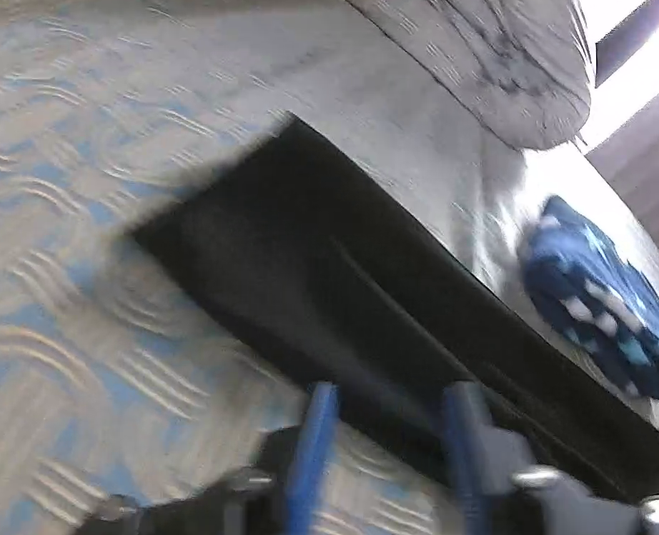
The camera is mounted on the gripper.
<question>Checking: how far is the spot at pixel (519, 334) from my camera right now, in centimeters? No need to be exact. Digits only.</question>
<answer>28</answer>
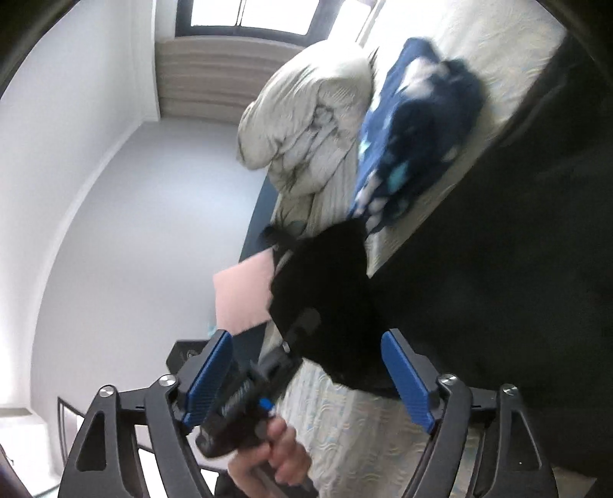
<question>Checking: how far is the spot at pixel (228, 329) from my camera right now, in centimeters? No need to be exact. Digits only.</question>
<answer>110</answer>
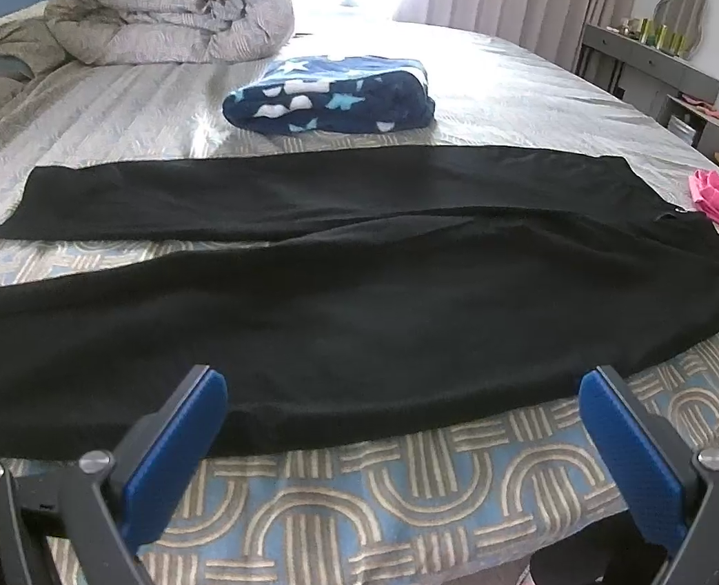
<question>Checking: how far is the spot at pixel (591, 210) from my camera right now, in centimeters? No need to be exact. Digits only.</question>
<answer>43</answer>
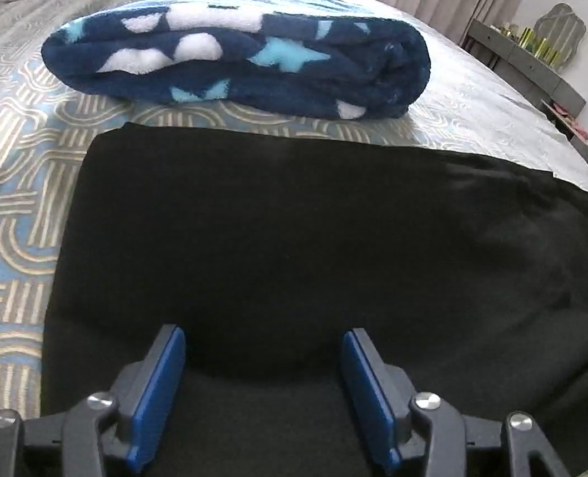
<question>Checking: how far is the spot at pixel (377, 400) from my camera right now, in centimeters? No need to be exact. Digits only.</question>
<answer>8</answer>
